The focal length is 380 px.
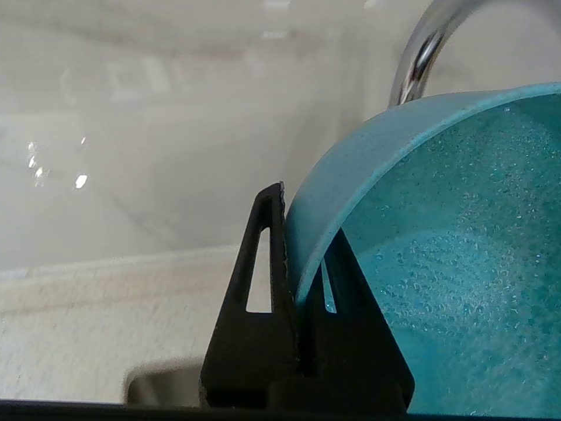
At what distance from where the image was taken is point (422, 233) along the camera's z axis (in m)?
0.165

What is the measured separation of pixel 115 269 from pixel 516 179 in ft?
1.411

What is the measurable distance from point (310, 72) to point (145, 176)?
214 millimetres

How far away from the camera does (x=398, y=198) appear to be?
6.11 inches

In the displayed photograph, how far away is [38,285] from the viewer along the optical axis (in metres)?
0.431

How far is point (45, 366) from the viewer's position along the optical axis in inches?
14.45

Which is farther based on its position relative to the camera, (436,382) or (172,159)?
(172,159)

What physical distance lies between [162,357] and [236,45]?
32.9 cm

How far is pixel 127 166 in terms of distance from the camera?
411mm

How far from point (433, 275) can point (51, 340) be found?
15.99 inches

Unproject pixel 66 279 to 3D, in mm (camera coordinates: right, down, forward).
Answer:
(-258, 83, 439)

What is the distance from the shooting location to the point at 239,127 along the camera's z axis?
42.4cm

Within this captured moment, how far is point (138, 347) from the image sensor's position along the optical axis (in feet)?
1.293

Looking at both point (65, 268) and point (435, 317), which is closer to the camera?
point (435, 317)

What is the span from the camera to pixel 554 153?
0.142m

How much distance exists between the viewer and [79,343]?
1.294ft

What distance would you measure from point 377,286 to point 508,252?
2.20 inches

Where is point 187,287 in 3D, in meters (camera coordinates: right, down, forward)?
(-0.116, 0.096, 0.468)

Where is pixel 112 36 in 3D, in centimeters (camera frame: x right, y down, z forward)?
(-15.9, -16.5, 35.1)

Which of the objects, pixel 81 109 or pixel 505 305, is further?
pixel 81 109

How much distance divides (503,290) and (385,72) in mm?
328
